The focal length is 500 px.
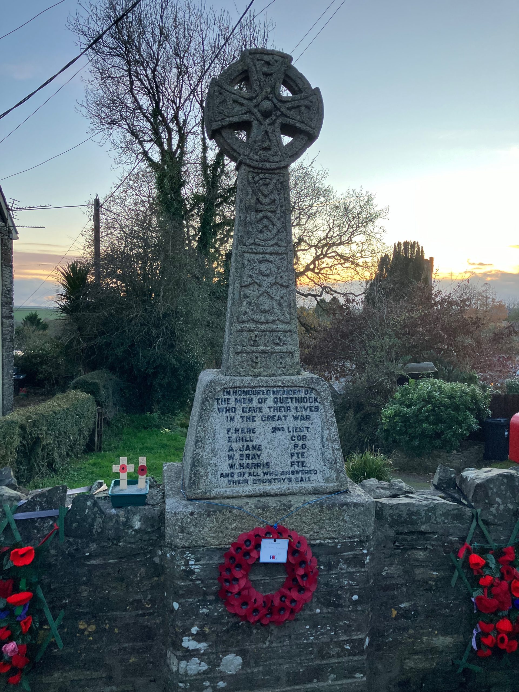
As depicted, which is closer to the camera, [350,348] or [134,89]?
[350,348]

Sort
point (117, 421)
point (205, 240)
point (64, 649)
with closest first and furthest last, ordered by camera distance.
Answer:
1. point (64, 649)
2. point (117, 421)
3. point (205, 240)

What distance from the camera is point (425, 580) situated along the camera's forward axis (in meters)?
3.48

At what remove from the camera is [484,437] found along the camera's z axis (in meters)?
11.2

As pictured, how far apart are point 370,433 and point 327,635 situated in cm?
957

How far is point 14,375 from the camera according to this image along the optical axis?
20922mm

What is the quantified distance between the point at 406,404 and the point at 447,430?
100cm

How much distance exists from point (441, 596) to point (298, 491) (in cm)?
126

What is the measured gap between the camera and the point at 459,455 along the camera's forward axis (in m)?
11.1

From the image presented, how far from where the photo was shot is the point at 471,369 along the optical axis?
14.9m

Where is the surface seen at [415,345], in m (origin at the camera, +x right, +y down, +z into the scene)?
(4.49, 0.00, 14.48)

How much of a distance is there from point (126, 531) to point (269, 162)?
106 inches

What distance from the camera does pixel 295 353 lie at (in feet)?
11.8

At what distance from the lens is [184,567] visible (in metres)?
3.12

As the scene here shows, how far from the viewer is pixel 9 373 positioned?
48.1 feet

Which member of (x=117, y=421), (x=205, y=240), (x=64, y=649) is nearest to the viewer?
(x=64, y=649)

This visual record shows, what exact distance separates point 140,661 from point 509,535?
2.62m

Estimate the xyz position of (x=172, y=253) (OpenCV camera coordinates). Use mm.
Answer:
(-2638, -2793, 15203)

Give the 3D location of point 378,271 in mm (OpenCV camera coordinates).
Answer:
(4825, -3031, 20516)

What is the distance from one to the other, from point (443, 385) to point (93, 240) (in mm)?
13633

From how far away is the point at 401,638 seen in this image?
136 inches

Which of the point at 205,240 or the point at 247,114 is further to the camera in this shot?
the point at 205,240

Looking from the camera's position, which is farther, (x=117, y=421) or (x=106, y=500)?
(x=117, y=421)
